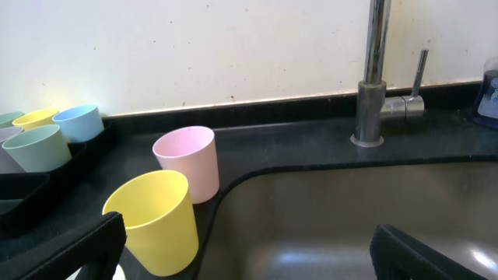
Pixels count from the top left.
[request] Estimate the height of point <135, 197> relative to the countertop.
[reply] 74 mm
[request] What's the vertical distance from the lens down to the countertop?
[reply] 237 mm
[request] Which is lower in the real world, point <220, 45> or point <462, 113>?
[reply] Point <462, 113>
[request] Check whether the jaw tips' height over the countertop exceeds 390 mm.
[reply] Nope
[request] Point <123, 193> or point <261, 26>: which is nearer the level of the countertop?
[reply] Point <123, 193>
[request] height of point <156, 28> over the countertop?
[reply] 200 mm
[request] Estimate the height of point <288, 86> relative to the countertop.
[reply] 70 mm
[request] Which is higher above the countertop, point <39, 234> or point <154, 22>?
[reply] Point <154, 22>
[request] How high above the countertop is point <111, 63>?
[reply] 152 mm
